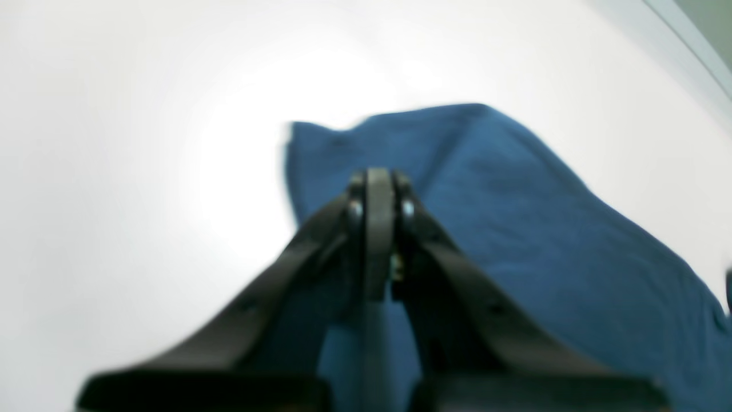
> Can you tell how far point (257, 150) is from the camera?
Roughly 146 mm from the viewpoint.
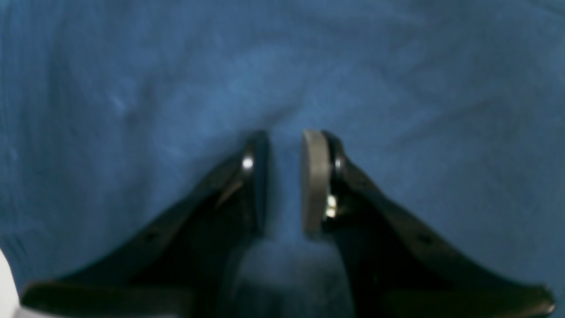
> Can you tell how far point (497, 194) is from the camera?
Roughly 127 mm from the viewpoint.
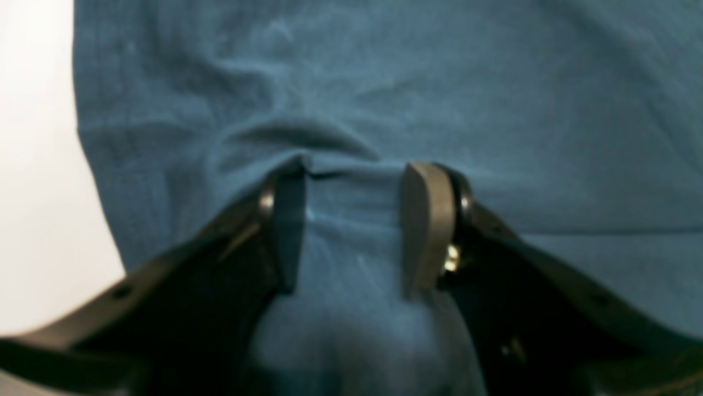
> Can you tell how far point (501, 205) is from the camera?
Roughly 115 mm from the viewpoint.
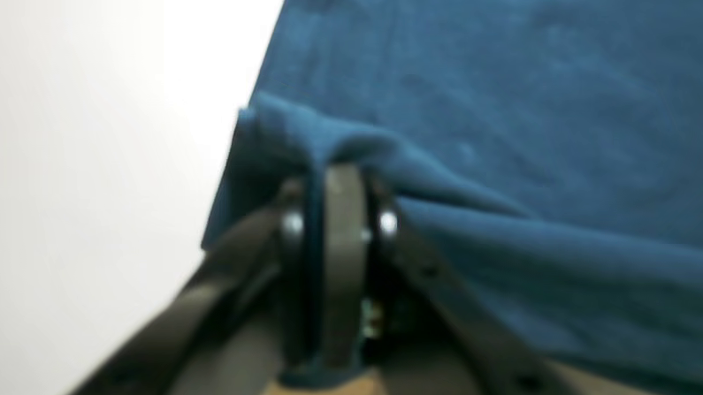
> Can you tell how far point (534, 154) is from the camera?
Roughly 193 mm from the viewpoint.
